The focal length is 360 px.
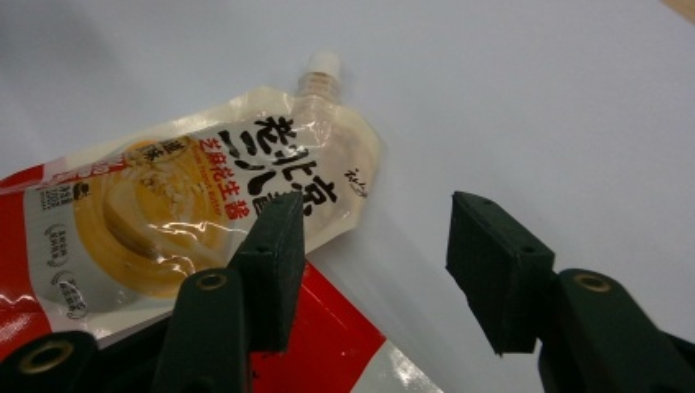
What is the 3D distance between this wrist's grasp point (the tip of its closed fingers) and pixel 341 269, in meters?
0.048

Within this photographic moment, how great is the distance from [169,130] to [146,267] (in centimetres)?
7.6

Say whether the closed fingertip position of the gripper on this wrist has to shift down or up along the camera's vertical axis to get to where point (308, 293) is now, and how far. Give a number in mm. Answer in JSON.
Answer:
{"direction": "down", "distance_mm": 31}

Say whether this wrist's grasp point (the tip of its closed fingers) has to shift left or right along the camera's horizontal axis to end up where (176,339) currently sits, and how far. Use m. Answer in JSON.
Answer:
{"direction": "left", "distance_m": 0.034}

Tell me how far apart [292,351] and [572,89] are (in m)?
0.216

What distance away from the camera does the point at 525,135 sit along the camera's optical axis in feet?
0.639

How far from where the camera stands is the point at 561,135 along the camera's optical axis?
19.8cm

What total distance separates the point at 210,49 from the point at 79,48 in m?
0.067

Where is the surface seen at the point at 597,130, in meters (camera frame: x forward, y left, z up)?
(0.202, -0.143, 0.038)

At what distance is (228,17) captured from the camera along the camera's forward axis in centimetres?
20.8

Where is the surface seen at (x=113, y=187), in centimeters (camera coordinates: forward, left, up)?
(13.3, 8.7, 0.3)

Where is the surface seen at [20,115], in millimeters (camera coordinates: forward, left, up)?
(167, 154, 38)

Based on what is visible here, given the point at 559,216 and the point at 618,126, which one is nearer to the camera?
the point at 559,216

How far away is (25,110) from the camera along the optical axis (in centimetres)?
16.8

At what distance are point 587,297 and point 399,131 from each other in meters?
0.135

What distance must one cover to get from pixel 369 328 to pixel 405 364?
19mm

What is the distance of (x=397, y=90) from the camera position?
0.198 m

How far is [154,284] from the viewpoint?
122 millimetres

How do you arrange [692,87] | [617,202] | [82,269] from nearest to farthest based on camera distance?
[82,269], [617,202], [692,87]

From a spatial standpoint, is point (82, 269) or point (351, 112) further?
point (351, 112)

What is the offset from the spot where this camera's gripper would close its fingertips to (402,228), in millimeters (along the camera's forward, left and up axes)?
(51, -17, -8)

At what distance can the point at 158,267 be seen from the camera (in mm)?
123

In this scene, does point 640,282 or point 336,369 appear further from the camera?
point 640,282

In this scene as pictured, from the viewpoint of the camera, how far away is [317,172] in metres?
0.159

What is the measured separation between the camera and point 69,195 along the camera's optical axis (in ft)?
0.422

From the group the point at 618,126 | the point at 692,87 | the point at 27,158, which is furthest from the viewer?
the point at 692,87

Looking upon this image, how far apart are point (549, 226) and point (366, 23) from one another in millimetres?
156
